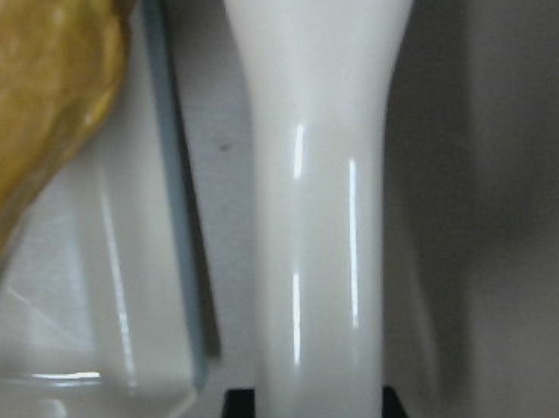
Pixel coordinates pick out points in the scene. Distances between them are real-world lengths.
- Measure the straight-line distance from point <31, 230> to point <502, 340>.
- 13.9 centimetres.
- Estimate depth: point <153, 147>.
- 19.2 centimetres.
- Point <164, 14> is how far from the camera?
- 18.6 centimetres.
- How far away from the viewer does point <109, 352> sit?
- 21.3 centimetres.
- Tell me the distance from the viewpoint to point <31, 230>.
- 20.4 centimetres.
